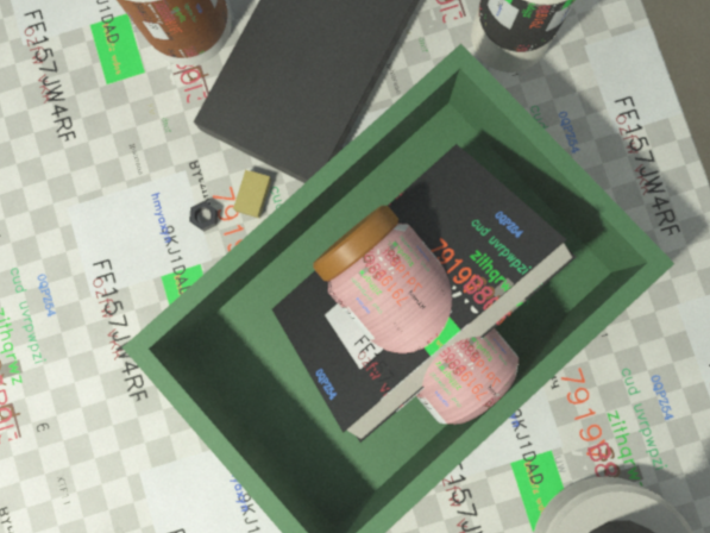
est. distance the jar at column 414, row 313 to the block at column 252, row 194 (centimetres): 18
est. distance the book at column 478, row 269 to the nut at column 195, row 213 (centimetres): 23
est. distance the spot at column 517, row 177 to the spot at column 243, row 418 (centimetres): 27
